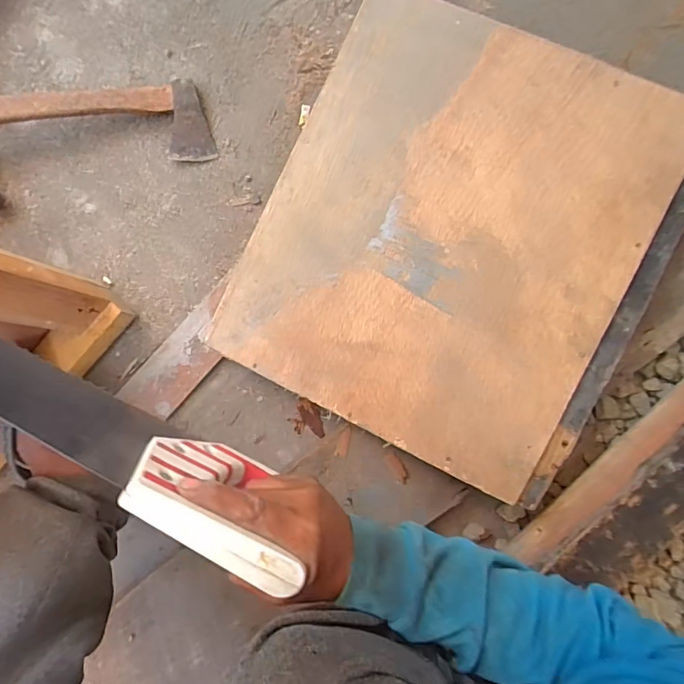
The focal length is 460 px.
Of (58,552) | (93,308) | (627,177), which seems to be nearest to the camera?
(58,552)

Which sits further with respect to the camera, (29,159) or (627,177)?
(29,159)

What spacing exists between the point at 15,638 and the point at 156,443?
235 mm

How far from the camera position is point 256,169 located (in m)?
0.61

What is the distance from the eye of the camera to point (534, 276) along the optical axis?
1.679 ft

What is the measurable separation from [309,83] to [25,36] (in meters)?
0.37

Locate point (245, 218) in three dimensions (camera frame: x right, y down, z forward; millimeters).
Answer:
(-130, -166, 612)

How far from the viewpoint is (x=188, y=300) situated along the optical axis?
614 millimetres

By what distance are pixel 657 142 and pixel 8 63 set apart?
0.80 meters

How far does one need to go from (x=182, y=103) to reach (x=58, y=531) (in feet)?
1.69

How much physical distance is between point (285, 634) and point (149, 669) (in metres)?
0.50

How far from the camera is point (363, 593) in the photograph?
33.5cm

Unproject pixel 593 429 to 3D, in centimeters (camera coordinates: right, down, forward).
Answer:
(34.4, 12.0, 63.7)

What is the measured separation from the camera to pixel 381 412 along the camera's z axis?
52.9cm

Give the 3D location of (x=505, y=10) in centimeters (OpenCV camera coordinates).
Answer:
(21.3, -43.3, 59.8)

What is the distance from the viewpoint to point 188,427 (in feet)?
2.04

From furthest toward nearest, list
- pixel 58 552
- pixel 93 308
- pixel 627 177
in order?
pixel 93 308, pixel 627 177, pixel 58 552

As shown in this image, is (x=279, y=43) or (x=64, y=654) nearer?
(x=64, y=654)

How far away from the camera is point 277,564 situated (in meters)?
0.29

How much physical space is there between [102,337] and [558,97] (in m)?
0.61

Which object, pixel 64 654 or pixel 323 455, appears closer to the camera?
pixel 64 654

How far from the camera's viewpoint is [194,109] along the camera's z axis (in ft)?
1.92

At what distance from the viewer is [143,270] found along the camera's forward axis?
0.61 metres
